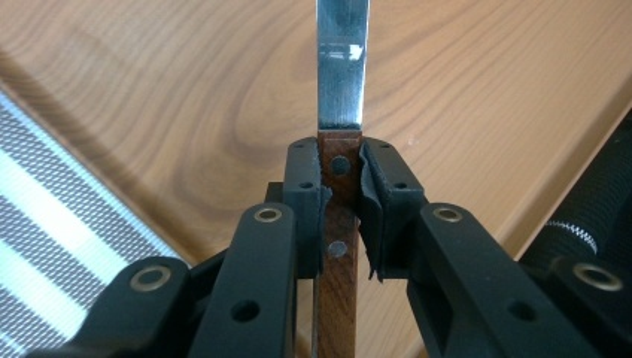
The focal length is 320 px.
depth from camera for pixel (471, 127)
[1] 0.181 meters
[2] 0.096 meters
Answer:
1
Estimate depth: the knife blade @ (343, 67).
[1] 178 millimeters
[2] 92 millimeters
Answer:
2
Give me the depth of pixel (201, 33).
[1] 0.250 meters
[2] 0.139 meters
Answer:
2
